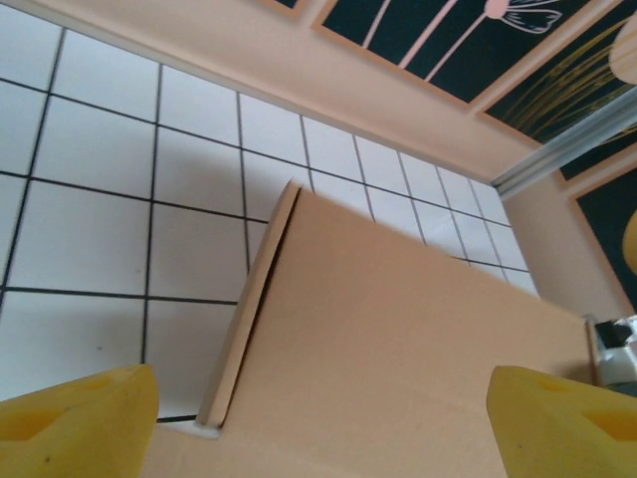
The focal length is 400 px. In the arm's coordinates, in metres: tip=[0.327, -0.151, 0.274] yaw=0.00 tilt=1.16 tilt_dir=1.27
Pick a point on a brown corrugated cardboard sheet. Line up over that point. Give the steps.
Brown corrugated cardboard sheet: pixel (368, 338)
Where the gripper would land: (164, 443)
Gap right in the image: about 0.105 m
Gap up in the image: about 0.065 m
Image right, in the arm's axes = (cos(yaw), sin(yaw)) = (cos(0.00), sin(0.00)) = (1.000, 0.000)
Image up, in the arm's axes = (-sin(yaw), cos(yaw)) = (0.000, 1.000)
Move = gap right * image right + gap up * image up = 0.105 * (1.000, 0.000) + 0.065 * (0.000, 1.000) = (0.105, 0.065) m
New position = tip + move = (0.327, -0.151) + (0.105, 0.065) = (0.432, -0.086) m
Distance to move = sqrt(0.105^2 + 0.065^2) = 0.123 m
Lined up before the move (within 0.02 m)? 0.123 >= 0.02, so no
